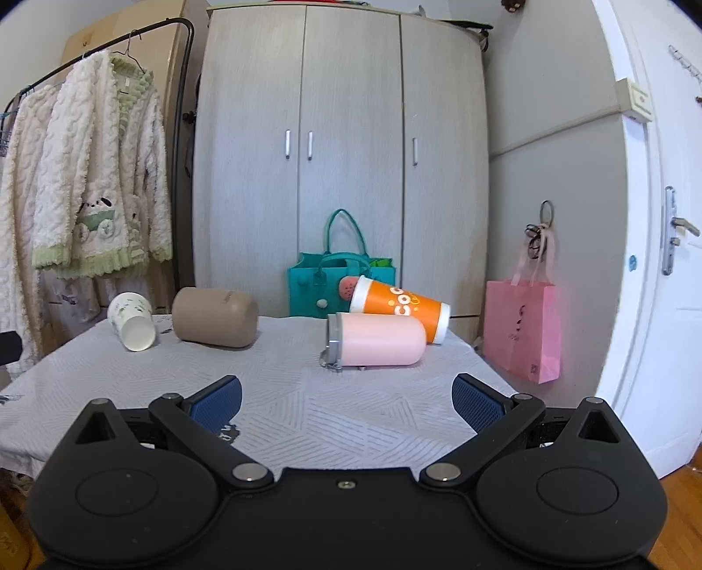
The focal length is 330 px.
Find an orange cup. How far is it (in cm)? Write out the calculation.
Position in the image: (376, 297)
Edge pixels: (352, 295), (447, 326)
Span in pixels = √((447 - 352)² + (326 - 295)²) = 100 px
Actual span ≈ 13.8 cm
Depth = focal length × actual span / span in pixels = 330 × 13.8 / 100 = 45.5 cm
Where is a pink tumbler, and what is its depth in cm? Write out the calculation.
Position in the image: (359, 339)
Edge pixels: (327, 340), (425, 343)
Span in pixels = √((425 - 327)² + (343 - 340)²) = 98 px
Actual span ≈ 11.5 cm
Depth = focal length × actual span / span in pixels = 330 × 11.5 / 98 = 38.7 cm
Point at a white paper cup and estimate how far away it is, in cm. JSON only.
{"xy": [127, 311], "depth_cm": 37.5}
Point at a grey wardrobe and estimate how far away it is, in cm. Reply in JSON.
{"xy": [325, 109], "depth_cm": 94.6}
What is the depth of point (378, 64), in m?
0.924
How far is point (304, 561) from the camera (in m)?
0.036
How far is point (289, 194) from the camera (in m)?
1.002
